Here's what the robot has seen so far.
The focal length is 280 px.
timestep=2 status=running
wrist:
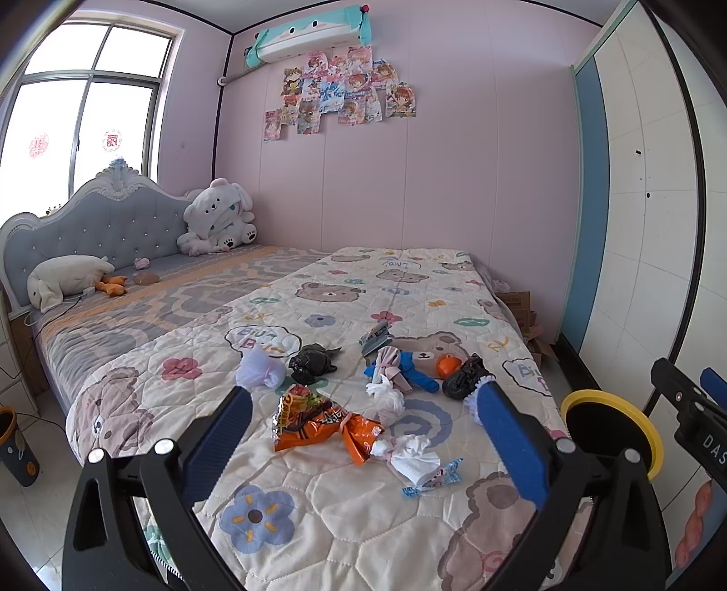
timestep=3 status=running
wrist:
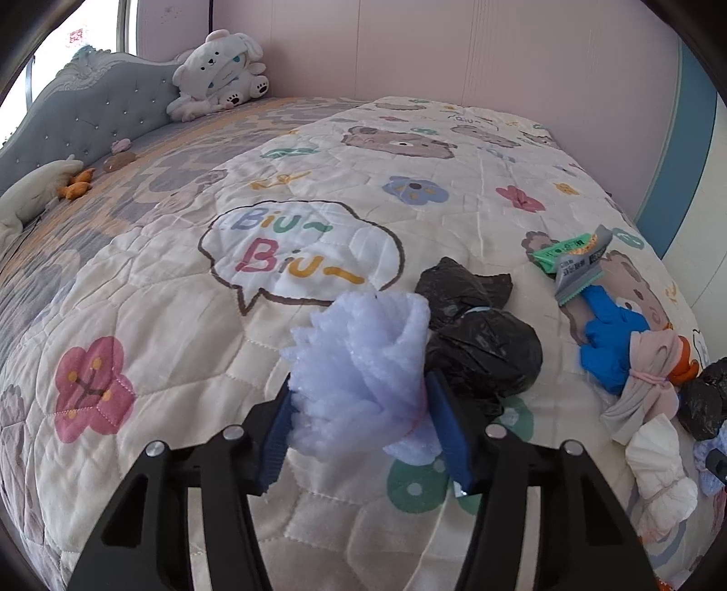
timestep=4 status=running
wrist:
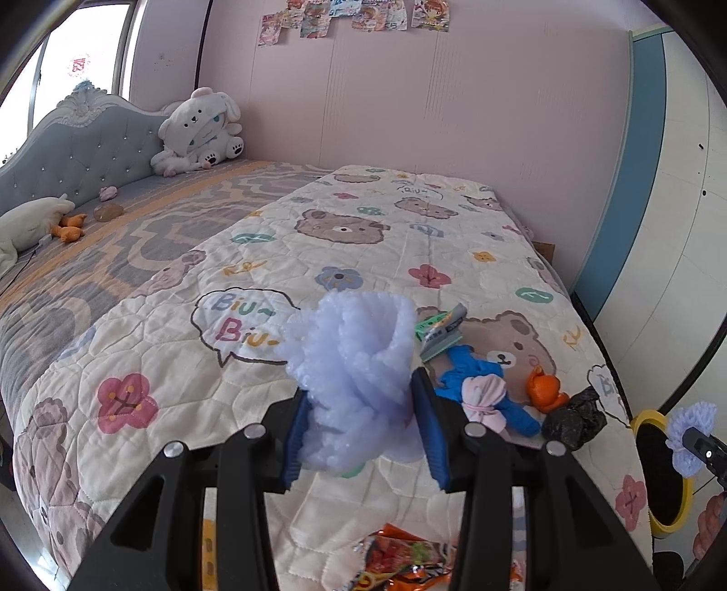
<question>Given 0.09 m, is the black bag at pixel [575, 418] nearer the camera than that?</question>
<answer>No.</answer>
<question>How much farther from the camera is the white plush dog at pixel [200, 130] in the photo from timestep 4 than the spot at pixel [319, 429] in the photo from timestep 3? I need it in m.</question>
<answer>1.203</answer>
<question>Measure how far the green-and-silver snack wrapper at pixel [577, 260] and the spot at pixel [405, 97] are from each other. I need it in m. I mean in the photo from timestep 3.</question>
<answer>1.437</answer>
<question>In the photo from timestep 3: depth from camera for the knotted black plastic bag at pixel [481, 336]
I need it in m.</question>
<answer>0.122</answer>
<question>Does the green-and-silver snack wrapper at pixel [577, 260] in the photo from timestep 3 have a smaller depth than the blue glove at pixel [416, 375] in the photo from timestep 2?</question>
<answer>Yes.</answer>
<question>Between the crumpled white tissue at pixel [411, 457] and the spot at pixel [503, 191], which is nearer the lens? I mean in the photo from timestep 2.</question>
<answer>crumpled white tissue at pixel [411, 457]</answer>
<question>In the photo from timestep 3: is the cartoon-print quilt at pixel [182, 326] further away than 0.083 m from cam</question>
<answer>Yes.</answer>
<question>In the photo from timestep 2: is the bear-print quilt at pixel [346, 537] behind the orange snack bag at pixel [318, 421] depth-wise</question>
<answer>No.</answer>
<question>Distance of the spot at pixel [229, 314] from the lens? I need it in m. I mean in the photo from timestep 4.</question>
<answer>0.359</answer>
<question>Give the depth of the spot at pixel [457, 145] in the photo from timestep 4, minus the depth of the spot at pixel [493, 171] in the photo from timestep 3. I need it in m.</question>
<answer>0.890</answer>
